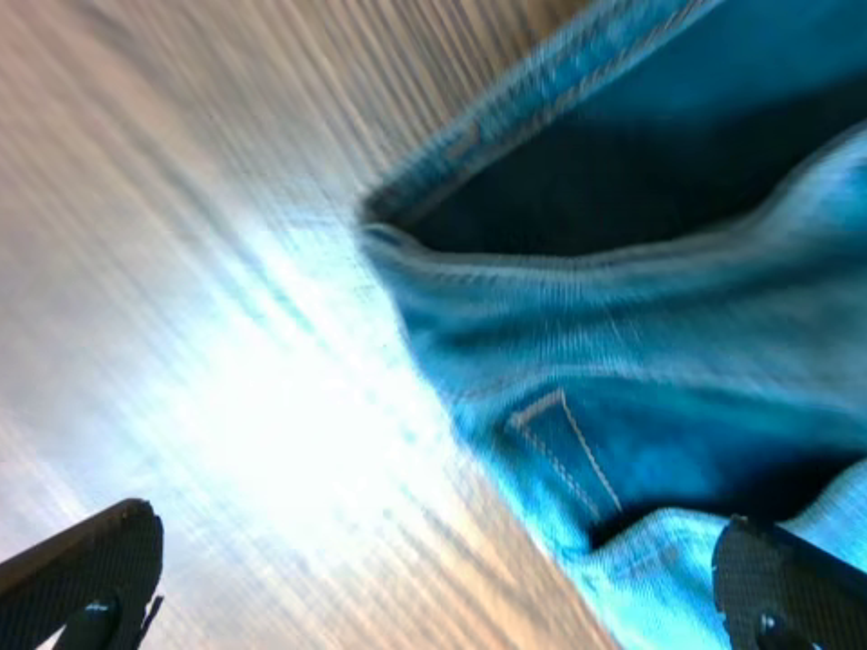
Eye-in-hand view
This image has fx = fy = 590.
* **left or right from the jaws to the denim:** right
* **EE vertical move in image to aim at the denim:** up
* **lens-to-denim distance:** 5 inches
